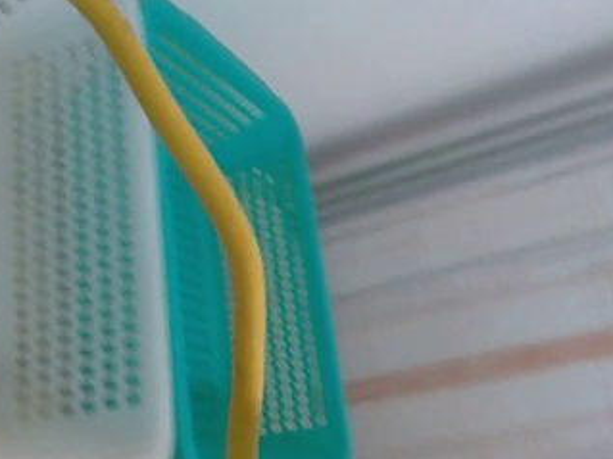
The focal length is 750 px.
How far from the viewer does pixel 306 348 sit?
66.9cm

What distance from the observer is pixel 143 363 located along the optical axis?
41.4 cm

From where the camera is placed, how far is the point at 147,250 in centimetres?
43.9

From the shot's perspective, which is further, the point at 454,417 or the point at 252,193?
the point at 454,417

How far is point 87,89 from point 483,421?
571mm

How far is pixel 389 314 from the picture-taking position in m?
0.907

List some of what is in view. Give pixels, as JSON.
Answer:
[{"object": "single thin yellow cable", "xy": [246, 277]}]

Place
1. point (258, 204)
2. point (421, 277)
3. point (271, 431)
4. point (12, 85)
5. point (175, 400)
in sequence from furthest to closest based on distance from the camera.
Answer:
point (421, 277) > point (258, 204) > point (271, 431) > point (12, 85) > point (175, 400)

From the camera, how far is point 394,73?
851 millimetres

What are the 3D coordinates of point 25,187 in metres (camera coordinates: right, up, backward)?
(-0.180, 0.027, -0.468)

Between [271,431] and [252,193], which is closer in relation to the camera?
[271,431]

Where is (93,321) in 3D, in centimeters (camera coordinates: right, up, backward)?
(-12.5, -5.4, -42.9)

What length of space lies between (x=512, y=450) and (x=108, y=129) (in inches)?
22.49

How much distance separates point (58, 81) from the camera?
48.9cm

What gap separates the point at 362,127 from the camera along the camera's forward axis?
3.169 ft

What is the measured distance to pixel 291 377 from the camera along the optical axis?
664 millimetres

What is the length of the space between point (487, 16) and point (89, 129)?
0.463m

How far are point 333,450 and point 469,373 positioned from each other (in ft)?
0.892
